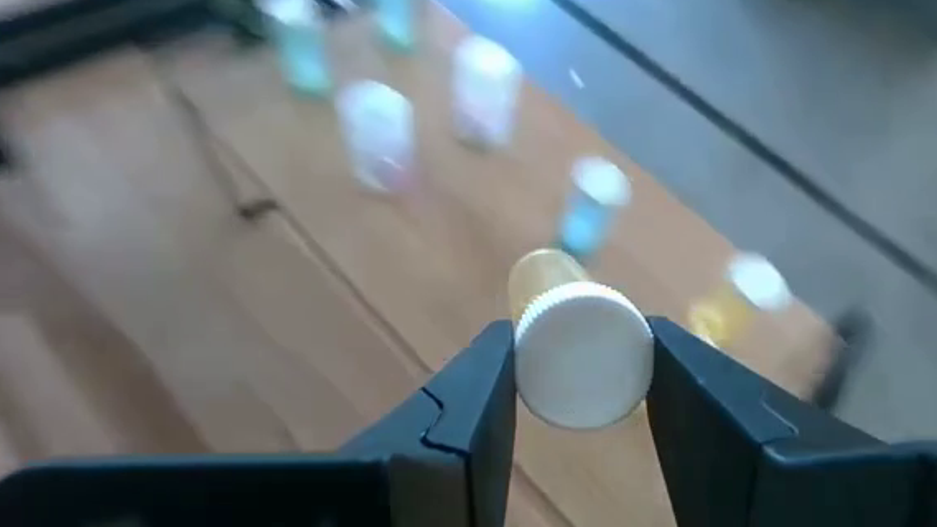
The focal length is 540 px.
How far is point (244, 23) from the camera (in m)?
0.509
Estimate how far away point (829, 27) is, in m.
2.244
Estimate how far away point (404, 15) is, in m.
0.361
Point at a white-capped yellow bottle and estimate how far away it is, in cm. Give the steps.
Pixel: (575, 345)
Edge pixels: (514, 344), (650, 331)
Size in the image = √((650 − 514)² + (344 − 331)²) = 137 px
True size ≈ 2.5 cm
Depth = focal length × true size / size in the image = 540 × 2.5 / 137 = 9.9 cm
